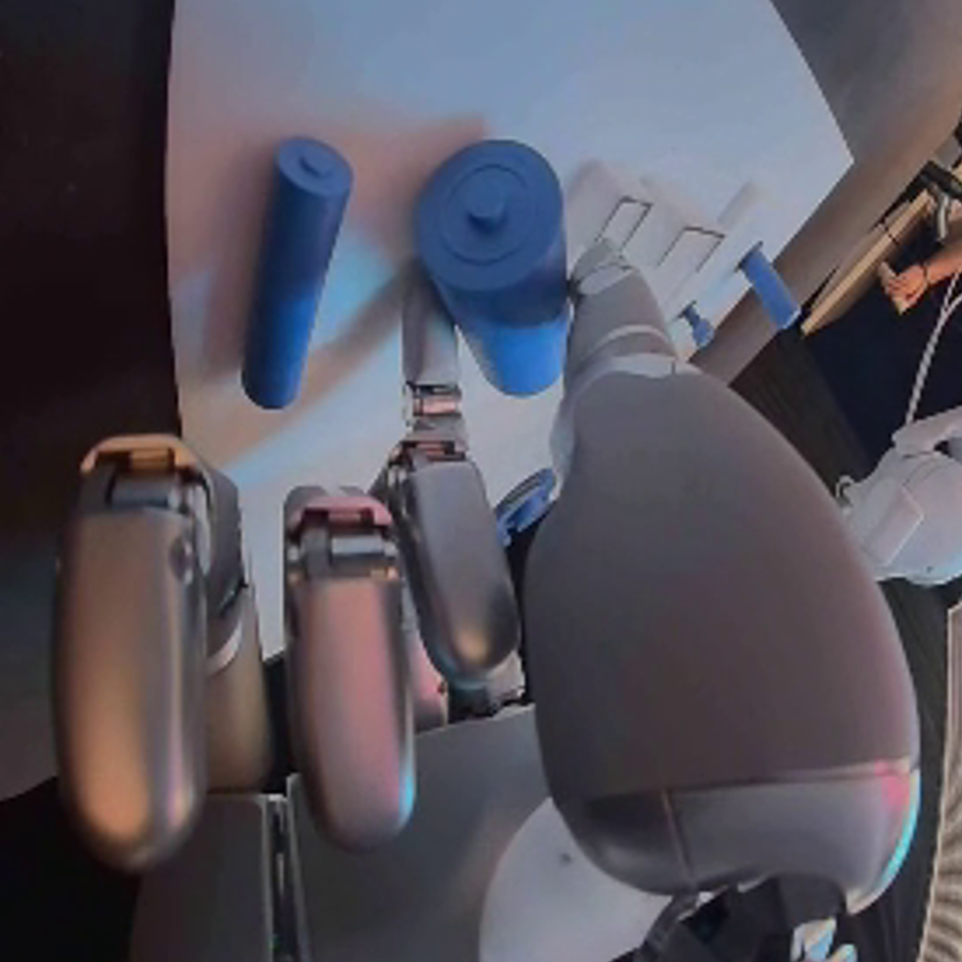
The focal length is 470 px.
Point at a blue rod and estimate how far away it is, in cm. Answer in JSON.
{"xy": [295, 271], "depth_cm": 7.9}
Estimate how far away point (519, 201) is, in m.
0.096
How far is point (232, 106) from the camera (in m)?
0.061
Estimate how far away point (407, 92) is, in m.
0.080
